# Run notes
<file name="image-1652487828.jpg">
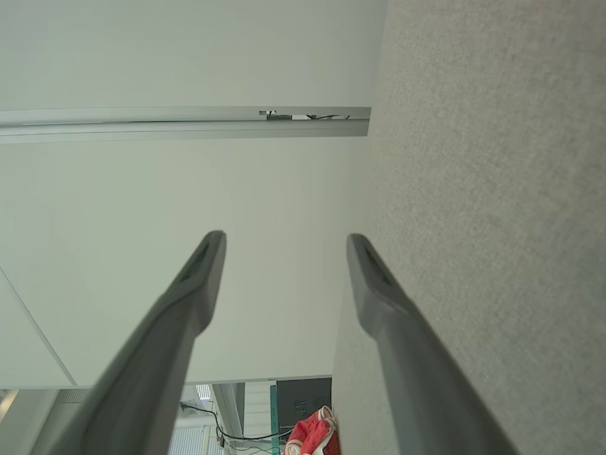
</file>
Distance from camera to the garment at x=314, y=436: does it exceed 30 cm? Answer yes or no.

Yes.

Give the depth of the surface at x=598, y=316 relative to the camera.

It's roughly 11.6 cm from the lens.

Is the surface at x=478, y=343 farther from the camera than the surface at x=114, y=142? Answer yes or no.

No.

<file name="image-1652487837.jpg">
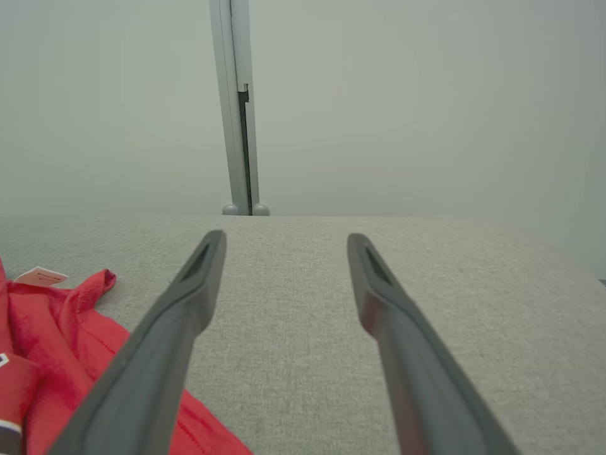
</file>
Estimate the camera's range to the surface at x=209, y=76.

57.3 cm, roughly.

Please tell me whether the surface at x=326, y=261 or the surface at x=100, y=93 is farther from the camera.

I think the surface at x=100, y=93.

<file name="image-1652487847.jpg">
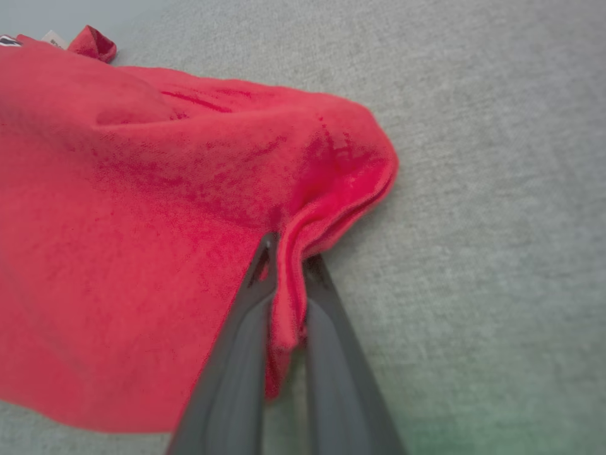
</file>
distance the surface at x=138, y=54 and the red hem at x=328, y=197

Looks like 19.3 cm.

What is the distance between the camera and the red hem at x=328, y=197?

About 9.2 cm.

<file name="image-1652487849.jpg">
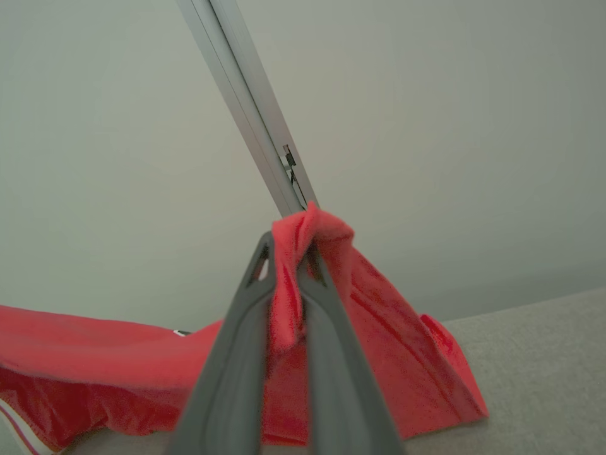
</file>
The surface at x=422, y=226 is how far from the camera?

I'd estimate 48.2 cm.

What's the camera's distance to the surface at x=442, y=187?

The depth is 44.8 cm.

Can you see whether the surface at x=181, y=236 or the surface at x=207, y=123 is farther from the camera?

The more distant is the surface at x=181, y=236.

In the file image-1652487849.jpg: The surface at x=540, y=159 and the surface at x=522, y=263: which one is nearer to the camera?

The surface at x=540, y=159 is in front.

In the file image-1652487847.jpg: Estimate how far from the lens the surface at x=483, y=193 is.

I'd estimate 8.5 cm.

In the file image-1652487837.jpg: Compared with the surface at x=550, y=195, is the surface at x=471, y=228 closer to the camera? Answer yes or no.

Yes.

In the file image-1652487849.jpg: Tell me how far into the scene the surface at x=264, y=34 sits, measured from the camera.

About 37.4 cm.

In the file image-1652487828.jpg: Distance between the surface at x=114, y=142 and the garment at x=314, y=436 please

About 71.7 cm apart.

